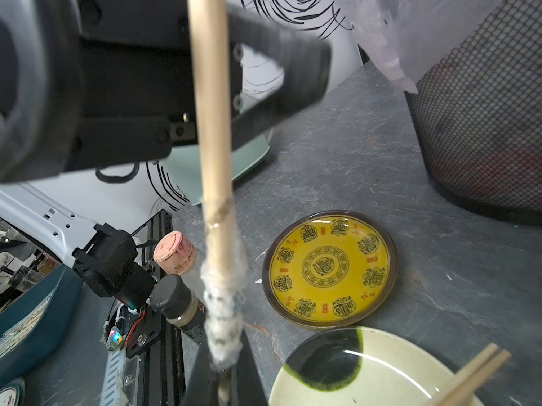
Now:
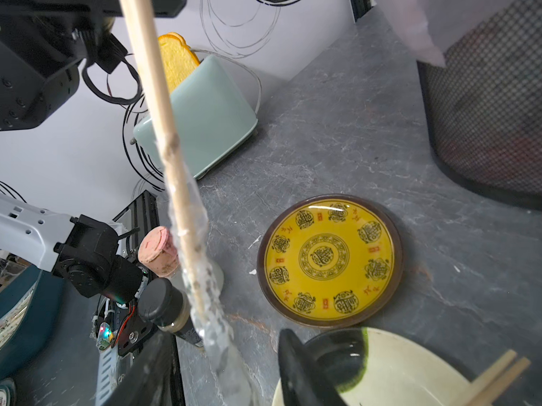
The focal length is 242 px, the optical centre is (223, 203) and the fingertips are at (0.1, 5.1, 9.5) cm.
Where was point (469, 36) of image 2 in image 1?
[435, 70]
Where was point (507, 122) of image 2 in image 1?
[479, 140]
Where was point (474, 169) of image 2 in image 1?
[461, 185]
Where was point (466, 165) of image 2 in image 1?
[454, 182]
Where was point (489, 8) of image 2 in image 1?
[444, 48]
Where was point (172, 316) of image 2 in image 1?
[180, 309]
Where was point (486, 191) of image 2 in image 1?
[476, 207]
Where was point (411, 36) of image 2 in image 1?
[387, 69]
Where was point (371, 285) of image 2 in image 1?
[368, 291]
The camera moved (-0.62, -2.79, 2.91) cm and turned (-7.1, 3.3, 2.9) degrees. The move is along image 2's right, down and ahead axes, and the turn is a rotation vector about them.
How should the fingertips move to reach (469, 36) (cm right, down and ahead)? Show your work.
Match in image 1: (435, 70)
Lens distortion: small
With the camera's turn undone = (435, 70) rotated by (7.1, -3.3, -2.9) degrees = (419, 25)
Parallax in x = 419 - 469 = -50 px
Pixels from centre = 419 - 223 = 196 px
Depth = (focal length * move right - pixels from centre * move ahead) / parallax = (242 * (-0.62) - 196 * 2.91) / (-50) = (-150.04 - 570.36) / (-50) = -720.4 / (-50) = 14.4 cm
Right of the camera ~ 14.7 cm
Down from the camera ~ -9.3 cm
From the fingertips = (right, down, depth) - fingertips = (14.7, -9.3, 14.4) - (0.1, 5.1, 9.5) = (14.6, -14.4, 4.9) cm
Would closing now pinch that exact spot? no
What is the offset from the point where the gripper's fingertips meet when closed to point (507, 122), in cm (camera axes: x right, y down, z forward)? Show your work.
Match in image 1: (479, 140)
Lens distortion: small
With the camera's turn undone = (479, 140) rotated by (7.1, -3.3, -2.9) degrees = (457, 99)
Parallax in x = 457 - 507 = -50 px
Pixels from centre = 457 - 223 = 234 px
Depth = (focal length * move right - pixels from centre * move ahead) / parallax = (242 * (-0.62) - 234 * 2.91) / (-50) = (-150.04 - 680.94) / (-50) = -830.98 / (-50) = 16.6 cm
Right of the camera ~ 19.6 cm
Down from the camera ~ -5.2 cm
From the fingertips = (right, down, depth) - fingertips = (19.6, -5.2, 16.6) - (0.1, 5.1, 9.5) = (19.5, -10.3, 7.1) cm
Would closing now pinch that exact spot? no
